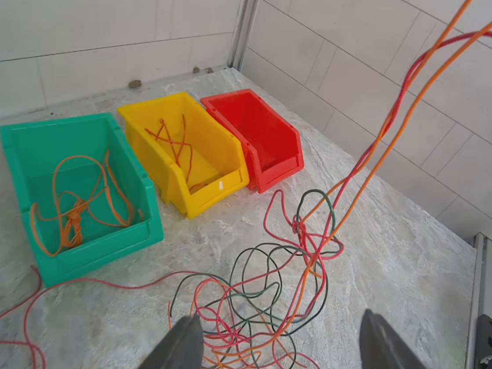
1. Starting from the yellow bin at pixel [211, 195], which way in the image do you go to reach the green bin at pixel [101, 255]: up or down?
Down.
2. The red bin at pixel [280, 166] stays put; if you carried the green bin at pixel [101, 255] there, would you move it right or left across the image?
Right.
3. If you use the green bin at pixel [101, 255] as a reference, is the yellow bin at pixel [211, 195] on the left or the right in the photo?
Right.
